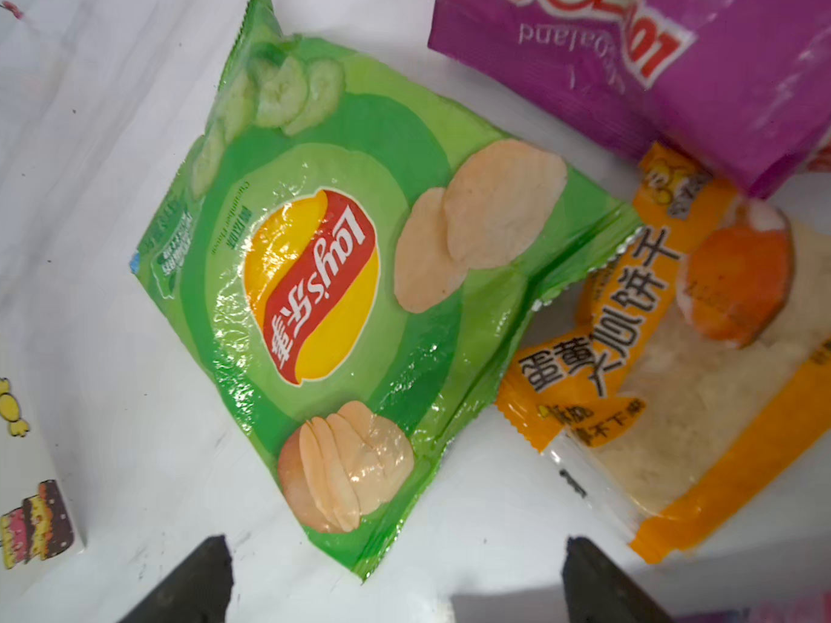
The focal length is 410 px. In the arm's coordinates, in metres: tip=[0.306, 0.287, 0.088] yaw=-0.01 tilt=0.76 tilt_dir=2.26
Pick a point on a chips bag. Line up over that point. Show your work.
Chips bag: pixel (330, 285)
Spot straight below the gripper: (489, 481)
Error right in the image: about -0.056 m
Error up in the image: about 0.073 m
Image right, in the arm's axes = (cos(yaw), sin(yaw)) = (cos(-0.01), sin(-0.01)) = (1.000, -0.010)
Image up, in the arm's axes = (-sin(yaw), cos(yaw)) = (0.010, 1.000)
Move = error right * image right + error up * image up = -0.056 * (1.000, -0.010) + 0.073 * (0.010, 1.000) = (-0.055, 0.074) m
New position = tip + move = (0.306, 0.287) + (-0.055, 0.074) = (0.251, 0.361) m
Length of the move = sqrt((-0.055)^2 + 0.074^2) = 0.092 m
Already lined up (within 0.02 m)? 0.092 >= 0.02, so no
